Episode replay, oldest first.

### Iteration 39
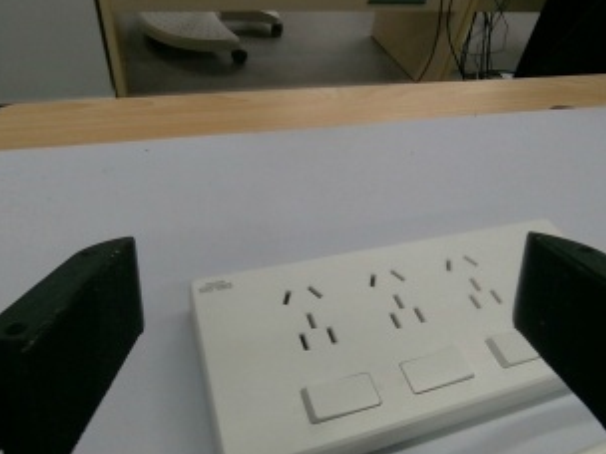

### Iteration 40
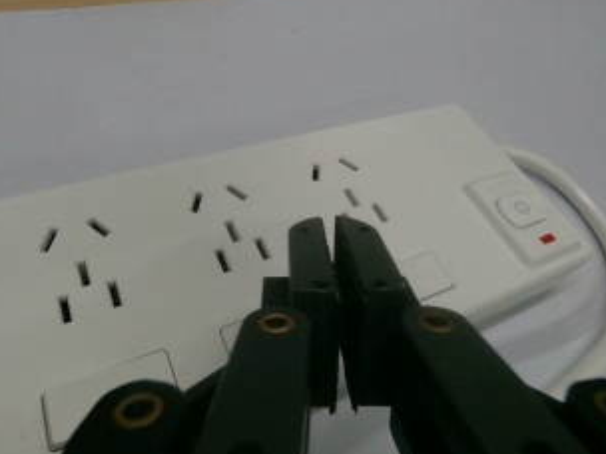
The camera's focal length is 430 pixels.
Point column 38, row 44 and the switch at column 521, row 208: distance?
23.0 cm
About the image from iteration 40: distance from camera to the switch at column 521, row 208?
16.2 cm
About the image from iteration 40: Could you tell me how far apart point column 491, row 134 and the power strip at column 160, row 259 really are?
18.4 cm
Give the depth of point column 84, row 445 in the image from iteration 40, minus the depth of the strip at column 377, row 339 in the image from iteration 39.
-14.0 cm
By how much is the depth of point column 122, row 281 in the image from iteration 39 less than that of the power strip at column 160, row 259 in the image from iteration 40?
3.7 cm
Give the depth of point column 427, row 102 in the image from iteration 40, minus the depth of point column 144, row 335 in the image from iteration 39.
3.4 cm
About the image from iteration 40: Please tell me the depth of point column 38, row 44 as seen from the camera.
20.6 cm
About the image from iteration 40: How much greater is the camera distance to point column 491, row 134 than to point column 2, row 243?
11.2 cm
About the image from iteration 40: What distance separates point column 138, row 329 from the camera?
11.1 cm
